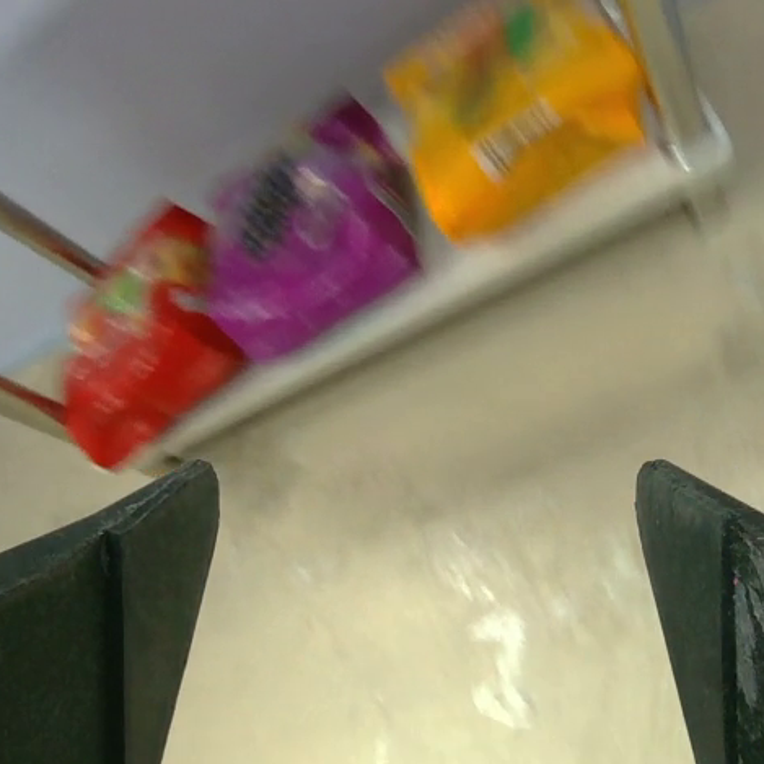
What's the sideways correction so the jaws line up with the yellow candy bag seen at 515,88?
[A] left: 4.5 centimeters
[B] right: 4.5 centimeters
[B] right: 4.5 centimeters
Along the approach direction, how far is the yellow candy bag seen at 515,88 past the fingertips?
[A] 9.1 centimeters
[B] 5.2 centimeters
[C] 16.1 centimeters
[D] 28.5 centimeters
[D] 28.5 centimeters
